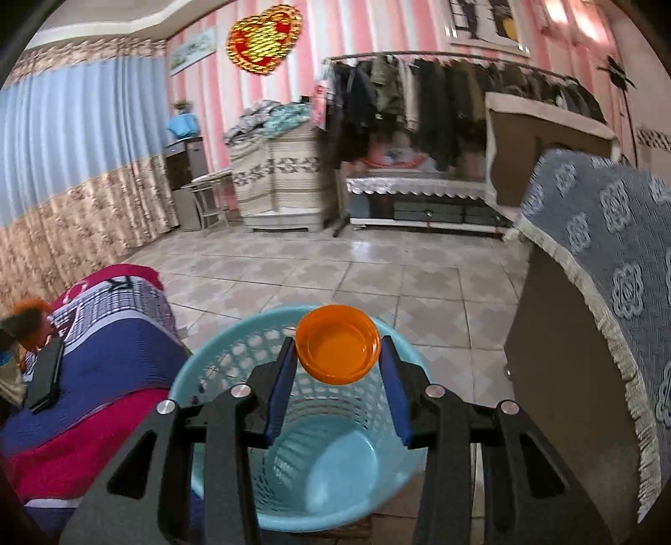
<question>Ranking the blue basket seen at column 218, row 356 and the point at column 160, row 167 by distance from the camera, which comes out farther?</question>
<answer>the point at column 160, row 167</answer>
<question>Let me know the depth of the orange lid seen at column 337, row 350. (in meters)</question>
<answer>~0.11 metres</answer>
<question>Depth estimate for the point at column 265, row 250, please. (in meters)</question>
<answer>~1.78 metres</answer>
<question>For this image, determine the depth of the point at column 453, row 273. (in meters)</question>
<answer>~1.29 metres</answer>
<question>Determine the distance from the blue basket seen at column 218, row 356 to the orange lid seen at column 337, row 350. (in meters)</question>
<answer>~0.22 metres</answer>
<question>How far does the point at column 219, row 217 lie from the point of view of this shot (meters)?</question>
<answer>~2.51 metres</answer>
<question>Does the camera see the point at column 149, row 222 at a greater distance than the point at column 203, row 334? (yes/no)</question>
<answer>yes</answer>
